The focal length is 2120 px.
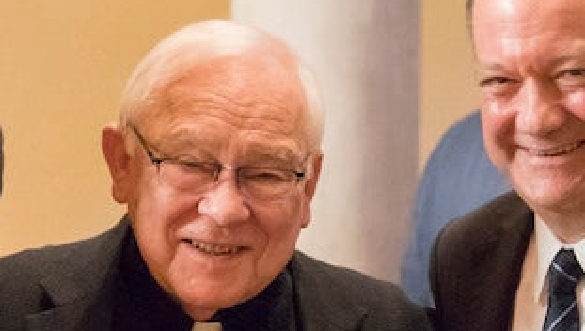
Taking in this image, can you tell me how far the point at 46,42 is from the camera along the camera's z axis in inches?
351

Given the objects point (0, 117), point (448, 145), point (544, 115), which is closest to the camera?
point (544, 115)

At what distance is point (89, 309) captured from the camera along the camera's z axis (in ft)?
10.7

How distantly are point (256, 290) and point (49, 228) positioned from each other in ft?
18.9

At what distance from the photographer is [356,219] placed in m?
6.72

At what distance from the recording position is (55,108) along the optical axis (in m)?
8.92

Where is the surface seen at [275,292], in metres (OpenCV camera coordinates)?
(-0.03, 0.20, 3.35)

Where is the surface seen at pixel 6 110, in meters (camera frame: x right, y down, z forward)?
(-1.20, -0.23, 8.88)

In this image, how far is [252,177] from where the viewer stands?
3118 mm

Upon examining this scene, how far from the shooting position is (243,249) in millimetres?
3133

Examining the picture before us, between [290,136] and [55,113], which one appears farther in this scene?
[55,113]

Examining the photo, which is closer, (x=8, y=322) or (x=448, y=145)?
(x=8, y=322)

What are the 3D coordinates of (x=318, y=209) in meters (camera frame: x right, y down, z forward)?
(0.08, 0.14, 6.70)

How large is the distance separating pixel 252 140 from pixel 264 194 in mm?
84

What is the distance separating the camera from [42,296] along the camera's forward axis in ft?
10.8

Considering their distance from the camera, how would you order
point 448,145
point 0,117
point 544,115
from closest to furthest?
point 544,115 < point 448,145 < point 0,117

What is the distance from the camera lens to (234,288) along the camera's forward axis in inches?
124

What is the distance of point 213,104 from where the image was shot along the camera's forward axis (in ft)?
10.2

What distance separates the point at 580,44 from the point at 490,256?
1.55 ft

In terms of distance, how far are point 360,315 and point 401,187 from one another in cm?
349

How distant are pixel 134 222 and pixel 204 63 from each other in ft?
0.90

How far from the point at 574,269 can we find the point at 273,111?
50 centimetres
